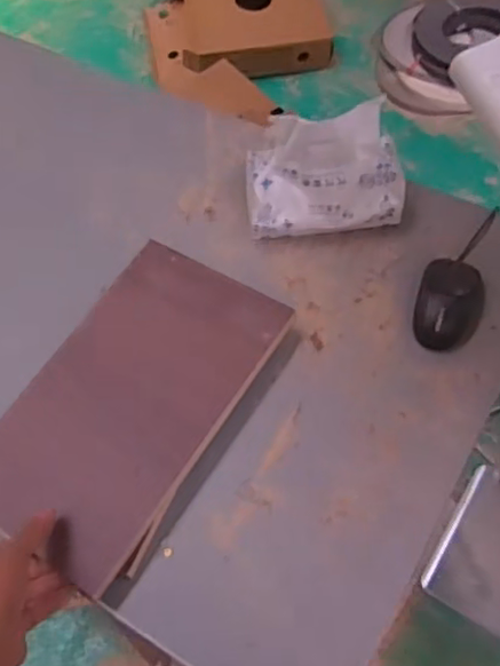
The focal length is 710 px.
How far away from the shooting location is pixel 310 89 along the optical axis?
221.3 centimetres

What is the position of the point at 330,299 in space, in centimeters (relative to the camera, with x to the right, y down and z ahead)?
(8.8, -3.7, 79.5)

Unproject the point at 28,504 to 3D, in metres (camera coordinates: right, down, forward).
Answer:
(-0.211, 0.162, 0.656)

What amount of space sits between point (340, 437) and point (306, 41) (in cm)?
174.4

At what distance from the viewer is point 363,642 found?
24.13 inches

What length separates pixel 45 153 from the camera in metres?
0.954

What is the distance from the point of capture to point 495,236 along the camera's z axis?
0.805 meters

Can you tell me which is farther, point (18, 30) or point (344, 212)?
point (18, 30)

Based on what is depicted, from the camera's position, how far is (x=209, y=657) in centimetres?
62.0

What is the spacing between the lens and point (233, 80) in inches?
66.56

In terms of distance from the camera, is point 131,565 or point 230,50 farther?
point 230,50

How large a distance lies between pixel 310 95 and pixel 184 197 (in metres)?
1.478

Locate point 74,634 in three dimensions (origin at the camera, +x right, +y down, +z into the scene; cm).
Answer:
(-37.1, 63.7, 146.0)

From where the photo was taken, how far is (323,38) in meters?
2.169

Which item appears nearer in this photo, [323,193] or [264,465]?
[264,465]

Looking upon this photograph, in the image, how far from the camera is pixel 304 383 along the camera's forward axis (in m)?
0.745

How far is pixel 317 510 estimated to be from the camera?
677 mm

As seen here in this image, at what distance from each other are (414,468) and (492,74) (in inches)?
14.10

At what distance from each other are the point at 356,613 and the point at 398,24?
1896 millimetres

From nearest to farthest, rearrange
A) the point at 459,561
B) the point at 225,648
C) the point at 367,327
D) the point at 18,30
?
1. the point at 225,648
2. the point at 367,327
3. the point at 459,561
4. the point at 18,30

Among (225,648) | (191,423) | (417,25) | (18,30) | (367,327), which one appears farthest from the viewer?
(18,30)

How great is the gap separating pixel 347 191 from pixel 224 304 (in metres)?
0.188

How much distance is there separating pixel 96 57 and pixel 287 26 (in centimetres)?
60.8
